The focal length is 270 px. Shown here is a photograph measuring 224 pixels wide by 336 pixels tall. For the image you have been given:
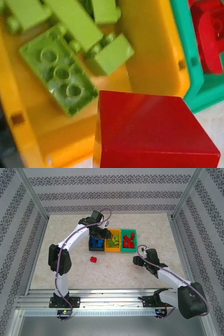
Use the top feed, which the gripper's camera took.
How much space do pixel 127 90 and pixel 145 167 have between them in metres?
0.19

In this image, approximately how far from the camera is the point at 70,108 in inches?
8.59

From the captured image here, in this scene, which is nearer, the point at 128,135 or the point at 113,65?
the point at 128,135

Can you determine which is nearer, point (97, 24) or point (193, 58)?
point (193, 58)

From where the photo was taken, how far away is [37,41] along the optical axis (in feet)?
0.69

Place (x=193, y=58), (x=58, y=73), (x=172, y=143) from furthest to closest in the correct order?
1. (x=58, y=73)
2. (x=193, y=58)
3. (x=172, y=143)

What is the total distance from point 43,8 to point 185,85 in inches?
4.54

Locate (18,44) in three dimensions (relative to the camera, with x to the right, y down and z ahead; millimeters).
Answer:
(-72, -30, 222)

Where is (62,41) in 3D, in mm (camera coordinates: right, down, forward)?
(-37, -32, 212)

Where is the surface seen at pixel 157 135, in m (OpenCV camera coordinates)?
(0.013, 0.015, 0.077)

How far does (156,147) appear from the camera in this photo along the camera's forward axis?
71 mm

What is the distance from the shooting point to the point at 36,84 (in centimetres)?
22.8

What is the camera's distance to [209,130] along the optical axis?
30.4cm

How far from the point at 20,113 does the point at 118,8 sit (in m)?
0.12

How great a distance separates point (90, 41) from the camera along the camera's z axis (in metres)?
0.21

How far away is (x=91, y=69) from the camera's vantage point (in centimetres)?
23.6

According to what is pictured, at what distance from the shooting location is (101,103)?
0.09 meters

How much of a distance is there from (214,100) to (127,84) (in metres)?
0.09

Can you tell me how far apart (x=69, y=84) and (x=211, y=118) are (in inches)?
6.99

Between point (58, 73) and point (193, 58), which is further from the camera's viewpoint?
point (58, 73)

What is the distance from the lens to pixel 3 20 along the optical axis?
21.3 cm

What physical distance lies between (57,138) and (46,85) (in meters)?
0.04

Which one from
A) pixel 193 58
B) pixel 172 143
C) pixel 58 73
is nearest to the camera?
pixel 172 143
